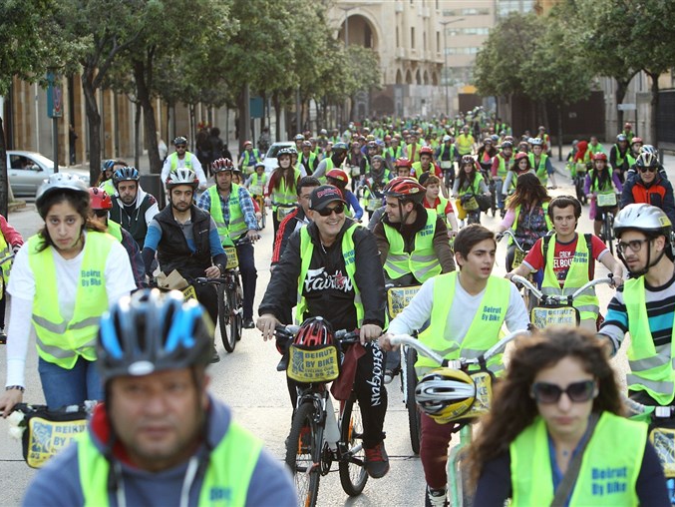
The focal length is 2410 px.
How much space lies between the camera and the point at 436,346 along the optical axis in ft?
35.6

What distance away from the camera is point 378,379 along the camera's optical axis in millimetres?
12646

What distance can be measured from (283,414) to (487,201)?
1991cm

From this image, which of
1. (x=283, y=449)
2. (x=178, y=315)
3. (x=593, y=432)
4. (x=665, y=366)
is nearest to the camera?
(x=178, y=315)

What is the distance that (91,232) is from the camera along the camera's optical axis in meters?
10.4

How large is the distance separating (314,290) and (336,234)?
318 millimetres

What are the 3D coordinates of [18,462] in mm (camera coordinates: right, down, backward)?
(-2036, 1333, -15399)

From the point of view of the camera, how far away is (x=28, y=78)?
35958mm

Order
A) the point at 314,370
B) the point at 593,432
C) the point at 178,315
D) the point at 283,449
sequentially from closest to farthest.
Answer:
the point at 178,315, the point at 593,432, the point at 314,370, the point at 283,449

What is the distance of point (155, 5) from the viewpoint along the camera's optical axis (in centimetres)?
4860

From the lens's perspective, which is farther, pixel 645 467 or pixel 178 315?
pixel 645 467

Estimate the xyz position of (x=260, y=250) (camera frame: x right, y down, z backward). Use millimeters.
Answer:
(-1291, -59, -40579)

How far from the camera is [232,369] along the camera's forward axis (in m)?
21.1

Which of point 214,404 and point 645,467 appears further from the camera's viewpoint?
point 645,467

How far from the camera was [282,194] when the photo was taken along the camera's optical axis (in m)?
33.3

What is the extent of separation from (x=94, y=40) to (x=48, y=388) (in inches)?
1509

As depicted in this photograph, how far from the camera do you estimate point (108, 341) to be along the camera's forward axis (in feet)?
15.3

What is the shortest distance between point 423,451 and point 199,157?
6307 cm

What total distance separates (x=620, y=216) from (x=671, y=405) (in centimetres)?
82

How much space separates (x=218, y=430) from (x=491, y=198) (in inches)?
1538

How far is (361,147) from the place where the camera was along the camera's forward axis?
67.6 m

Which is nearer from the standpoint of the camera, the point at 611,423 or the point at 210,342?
the point at 210,342

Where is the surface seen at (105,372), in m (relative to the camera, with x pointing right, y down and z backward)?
(-0.45, 0.23, -4.64)
